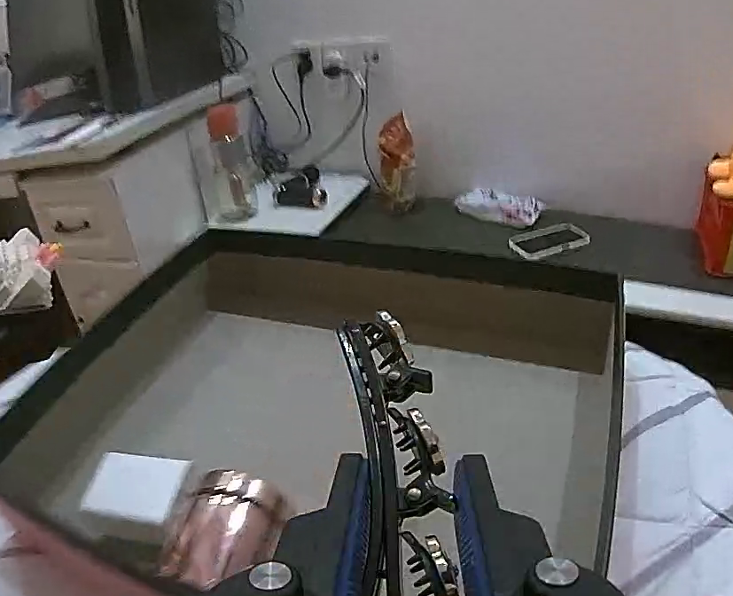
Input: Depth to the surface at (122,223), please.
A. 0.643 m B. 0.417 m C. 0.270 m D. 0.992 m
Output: D.
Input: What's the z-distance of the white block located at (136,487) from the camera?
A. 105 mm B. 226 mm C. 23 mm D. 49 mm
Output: B.
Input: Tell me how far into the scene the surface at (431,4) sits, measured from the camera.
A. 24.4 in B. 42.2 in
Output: B.
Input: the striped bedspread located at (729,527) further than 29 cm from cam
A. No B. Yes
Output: A.
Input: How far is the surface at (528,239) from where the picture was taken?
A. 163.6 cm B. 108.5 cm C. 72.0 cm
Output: B.
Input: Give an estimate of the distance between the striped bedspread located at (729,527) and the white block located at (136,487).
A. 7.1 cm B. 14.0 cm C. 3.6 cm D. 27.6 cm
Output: D.
